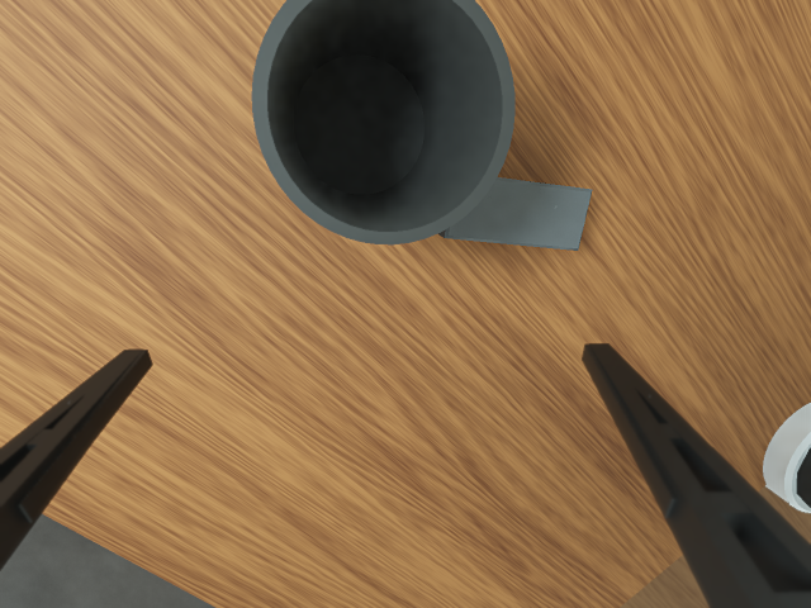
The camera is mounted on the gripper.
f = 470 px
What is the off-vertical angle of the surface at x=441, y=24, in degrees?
1
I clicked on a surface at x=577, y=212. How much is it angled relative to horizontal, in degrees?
0
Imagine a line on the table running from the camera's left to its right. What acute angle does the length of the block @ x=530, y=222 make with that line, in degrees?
7
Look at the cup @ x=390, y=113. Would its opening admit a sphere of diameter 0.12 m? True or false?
false
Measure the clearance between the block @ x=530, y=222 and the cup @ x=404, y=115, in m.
0.01
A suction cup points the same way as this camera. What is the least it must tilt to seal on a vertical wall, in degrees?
69
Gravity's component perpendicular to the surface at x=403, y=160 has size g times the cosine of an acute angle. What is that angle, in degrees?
0
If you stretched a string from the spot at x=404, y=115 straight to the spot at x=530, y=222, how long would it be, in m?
0.08
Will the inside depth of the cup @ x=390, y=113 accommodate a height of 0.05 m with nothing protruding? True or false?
true
